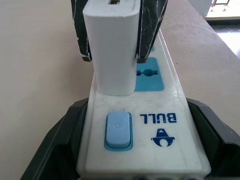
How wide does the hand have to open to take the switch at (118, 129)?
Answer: Somewhere near 1.2 cm.
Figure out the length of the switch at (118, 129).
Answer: Around 1.9 cm, longest side.
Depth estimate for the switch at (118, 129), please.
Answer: The switch at (118, 129) sits about 7.3 cm away.
